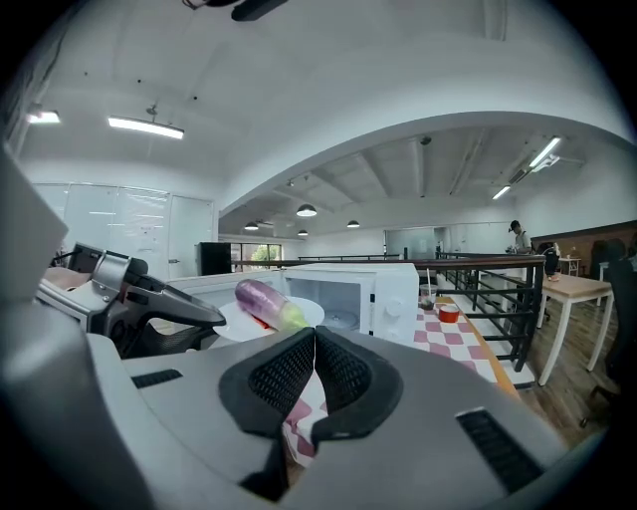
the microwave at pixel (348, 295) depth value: 66.9 cm
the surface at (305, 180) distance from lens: 426.9 cm
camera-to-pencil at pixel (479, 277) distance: no pencil in view
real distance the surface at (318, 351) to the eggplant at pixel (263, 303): 12.0 cm
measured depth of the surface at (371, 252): 560.1 cm
